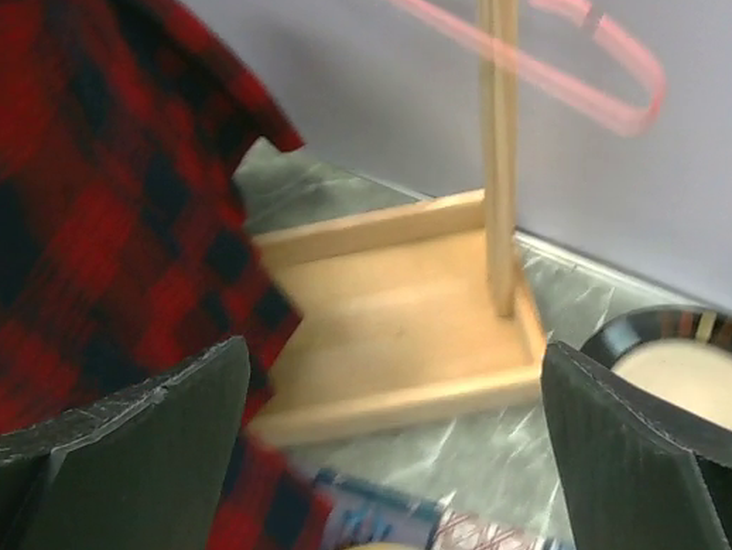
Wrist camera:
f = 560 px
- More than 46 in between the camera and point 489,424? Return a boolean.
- False
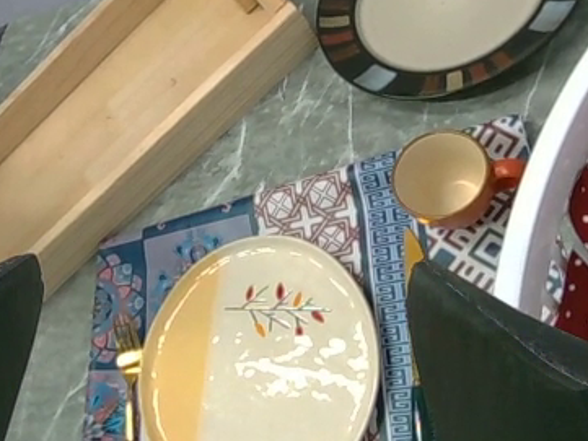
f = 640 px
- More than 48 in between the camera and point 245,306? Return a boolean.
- False
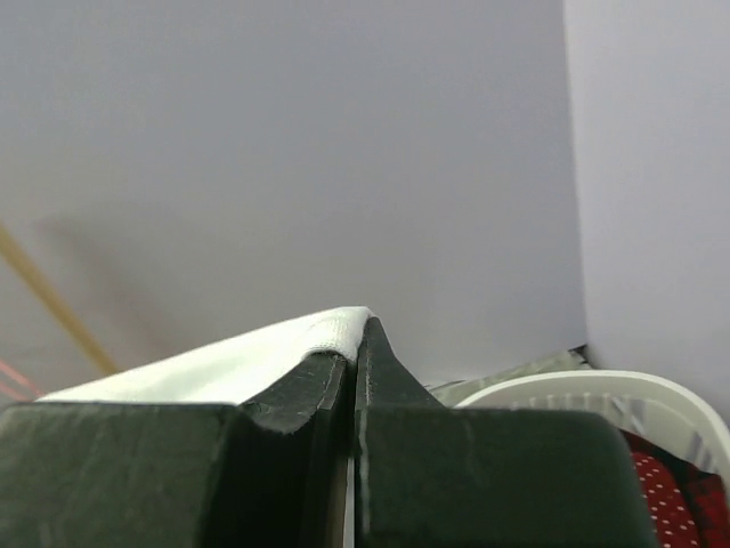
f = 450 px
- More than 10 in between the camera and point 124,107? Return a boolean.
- True
